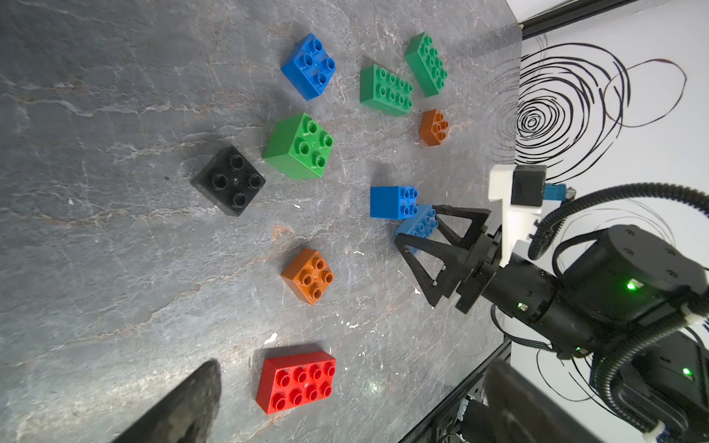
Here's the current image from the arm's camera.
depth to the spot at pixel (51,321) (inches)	5.3
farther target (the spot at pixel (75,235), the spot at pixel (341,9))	spot at pixel (341,9)
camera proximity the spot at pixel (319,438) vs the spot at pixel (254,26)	spot at pixel (254,26)
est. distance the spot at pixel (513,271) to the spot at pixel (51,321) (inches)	13.7
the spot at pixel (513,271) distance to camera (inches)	11.1
